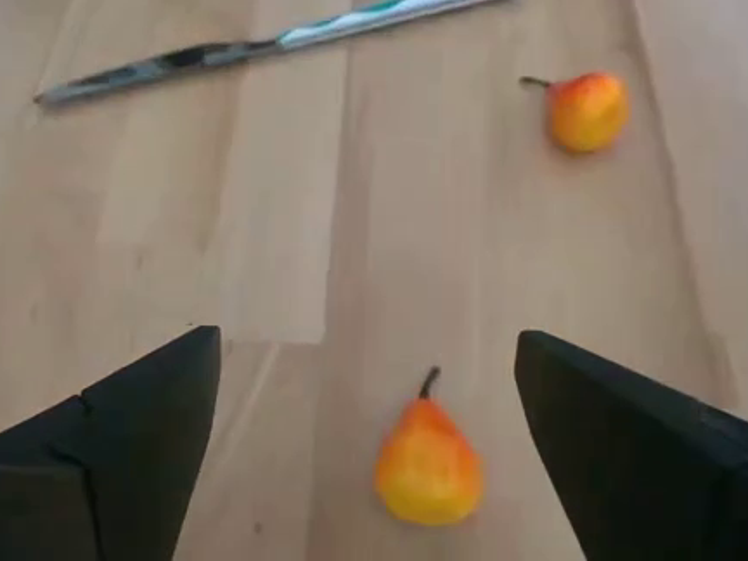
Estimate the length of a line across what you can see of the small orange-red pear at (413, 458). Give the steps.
Physical span ≈ 2.8 cm
Opposite edges: (375, 476), (462, 437)
Span in the image = √((462 - 375)² + (476 - 437)²) = 95 px
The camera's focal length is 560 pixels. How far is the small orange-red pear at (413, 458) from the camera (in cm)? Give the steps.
Depth = focal length × physical span / span in the image = 560 × 2.8 / 95 = 16.5 cm
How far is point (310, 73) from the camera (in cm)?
25.8
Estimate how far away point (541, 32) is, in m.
0.269
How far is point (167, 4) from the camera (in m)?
0.279
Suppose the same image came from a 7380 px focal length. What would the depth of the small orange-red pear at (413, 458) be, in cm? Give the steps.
Depth = focal length × physical span / span in the image = 7380 × 2.8 / 95 = 217.5 cm
